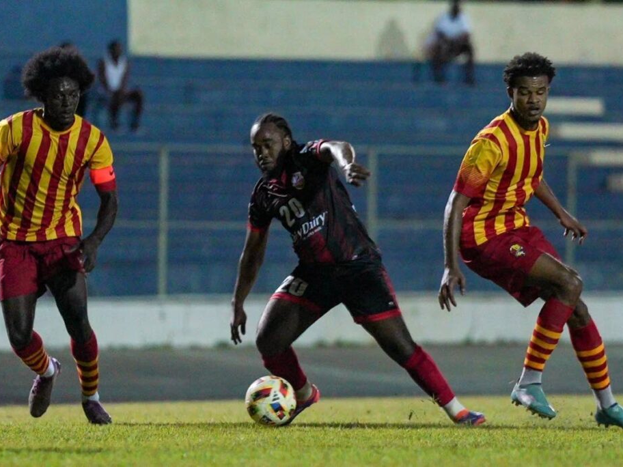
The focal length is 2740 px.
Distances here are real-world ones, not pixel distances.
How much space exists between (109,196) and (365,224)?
16381mm

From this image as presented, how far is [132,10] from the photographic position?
1759 inches

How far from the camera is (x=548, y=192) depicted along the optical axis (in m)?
17.5

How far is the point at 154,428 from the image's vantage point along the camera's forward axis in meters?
16.1

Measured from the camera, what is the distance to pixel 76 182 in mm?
16980

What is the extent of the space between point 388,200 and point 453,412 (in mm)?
21244

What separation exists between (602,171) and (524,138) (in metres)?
25.0

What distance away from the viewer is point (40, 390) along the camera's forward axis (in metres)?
17.2

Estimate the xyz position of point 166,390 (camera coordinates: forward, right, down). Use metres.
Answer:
(24.50, -1.30, 1.40)

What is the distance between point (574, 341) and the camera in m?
16.7

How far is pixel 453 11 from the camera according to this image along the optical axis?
146 feet

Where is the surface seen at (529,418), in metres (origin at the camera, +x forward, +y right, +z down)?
(18.19, 1.44, 1.23)

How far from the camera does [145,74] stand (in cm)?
4255

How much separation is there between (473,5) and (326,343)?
16559 millimetres

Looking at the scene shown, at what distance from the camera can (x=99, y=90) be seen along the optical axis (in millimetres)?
38803

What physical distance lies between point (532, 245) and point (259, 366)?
12040mm

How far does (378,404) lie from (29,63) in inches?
229

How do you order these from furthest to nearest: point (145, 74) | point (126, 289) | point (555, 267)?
point (145, 74) → point (126, 289) → point (555, 267)

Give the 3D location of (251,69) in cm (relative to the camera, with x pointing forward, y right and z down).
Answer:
(4362, -95, -260)

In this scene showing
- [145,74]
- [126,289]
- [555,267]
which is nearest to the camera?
[555,267]

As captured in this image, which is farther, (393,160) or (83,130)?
(393,160)

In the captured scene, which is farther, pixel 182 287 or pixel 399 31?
pixel 399 31

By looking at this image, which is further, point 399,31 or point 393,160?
point 399,31
